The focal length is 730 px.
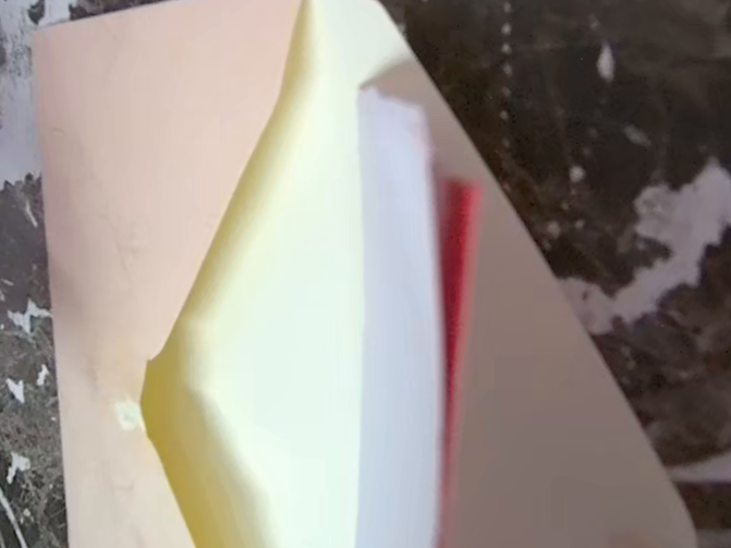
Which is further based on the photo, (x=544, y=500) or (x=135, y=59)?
(x=135, y=59)

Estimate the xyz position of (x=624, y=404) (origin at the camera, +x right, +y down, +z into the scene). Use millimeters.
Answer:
(38, 18, 108)

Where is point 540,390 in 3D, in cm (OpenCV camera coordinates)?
(2.7, 1.6, 11.2)

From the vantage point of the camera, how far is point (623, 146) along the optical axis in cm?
10.2

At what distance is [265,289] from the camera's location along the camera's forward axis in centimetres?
15.2

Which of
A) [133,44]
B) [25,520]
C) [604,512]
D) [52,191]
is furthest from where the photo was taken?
[25,520]

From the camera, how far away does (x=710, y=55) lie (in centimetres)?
9.2

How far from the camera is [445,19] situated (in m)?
0.117

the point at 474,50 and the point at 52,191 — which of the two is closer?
the point at 474,50

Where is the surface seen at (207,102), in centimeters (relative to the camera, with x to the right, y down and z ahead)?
(-3.3, -3.4, 15.5)

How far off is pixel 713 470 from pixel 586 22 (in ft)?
0.201

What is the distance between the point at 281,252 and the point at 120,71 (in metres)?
0.065

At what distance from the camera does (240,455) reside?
166 millimetres

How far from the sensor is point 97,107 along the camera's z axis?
0.601 ft

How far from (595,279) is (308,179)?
0.057m

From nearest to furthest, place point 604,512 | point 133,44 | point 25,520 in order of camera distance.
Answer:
point 604,512 → point 133,44 → point 25,520

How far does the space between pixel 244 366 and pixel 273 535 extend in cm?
3.5

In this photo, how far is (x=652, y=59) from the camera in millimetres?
97

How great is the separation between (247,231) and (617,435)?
82 millimetres

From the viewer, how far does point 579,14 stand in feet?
0.337

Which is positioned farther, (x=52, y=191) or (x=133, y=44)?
(x=52, y=191)

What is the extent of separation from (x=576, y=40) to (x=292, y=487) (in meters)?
0.101

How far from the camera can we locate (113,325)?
19.3cm
